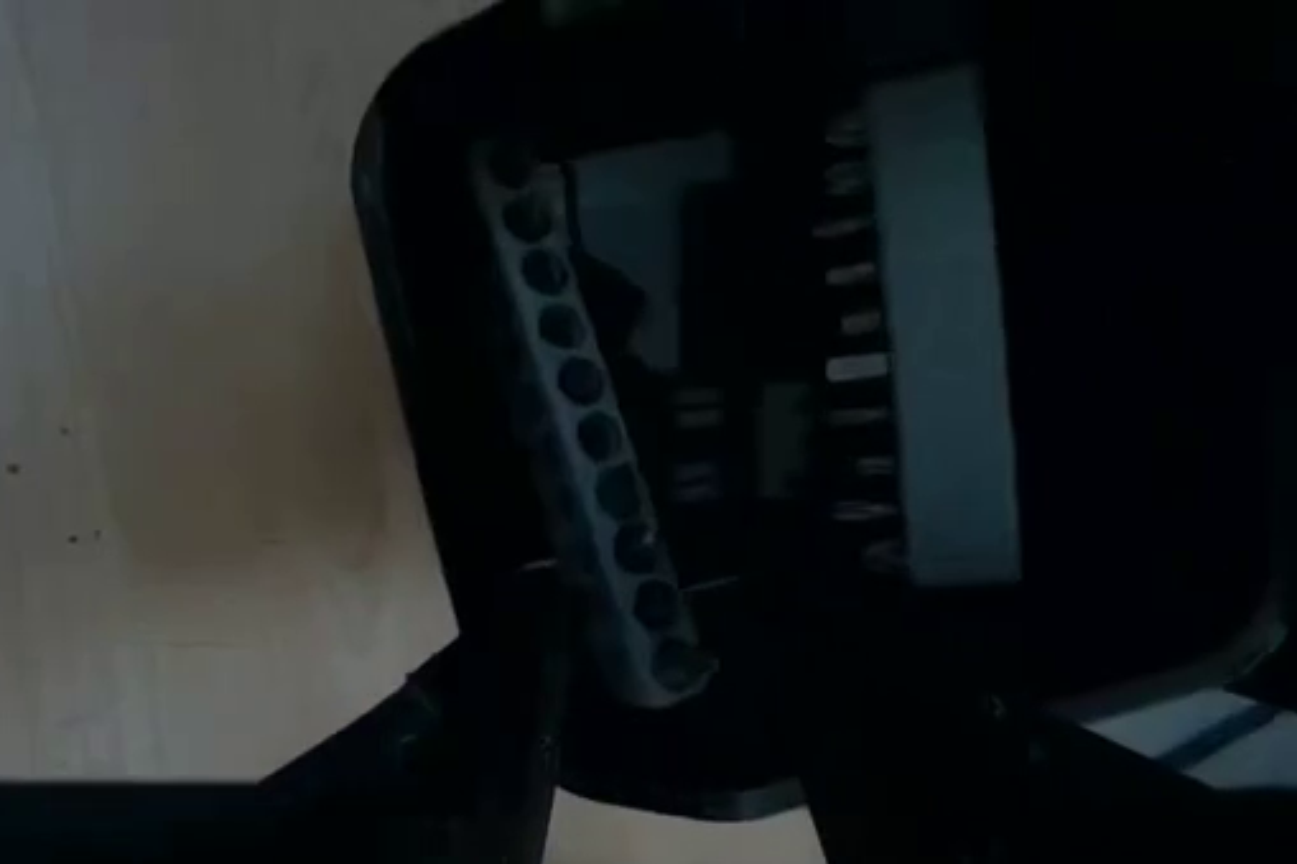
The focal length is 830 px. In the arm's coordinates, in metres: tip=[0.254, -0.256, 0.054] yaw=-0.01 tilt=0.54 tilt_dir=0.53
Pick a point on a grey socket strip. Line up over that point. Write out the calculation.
Grey socket strip: at (658, 666)
Where the gripper would land: (653, 599)
Offset right in the picture ≈ 0.001 m
Offset up in the picture ≈ -0.010 m
Picture right, in the arm's axes = (cos(yaw), sin(yaw)) = (cos(-0.01), sin(-0.01)) = (1.000, -0.010)
Picture up, in the arm's axes = (-sin(yaw), cos(yaw)) = (0.010, 1.000)
Move = offset right × picture right + offset up × picture up = 0.001 × (1.000, -0.010) + (-0.010) × (0.010, 1.000) = (0.001, -0.010) m
New position = tip + move = (0.254, -0.256) + (0.001, -0.010) = (0.255, -0.266) m
Length of the move = √(0.001² + (-0.010)²) = 0.010 m
Lined up to begin with (within 0.02 m)? 0.010 < 0.02, so yes
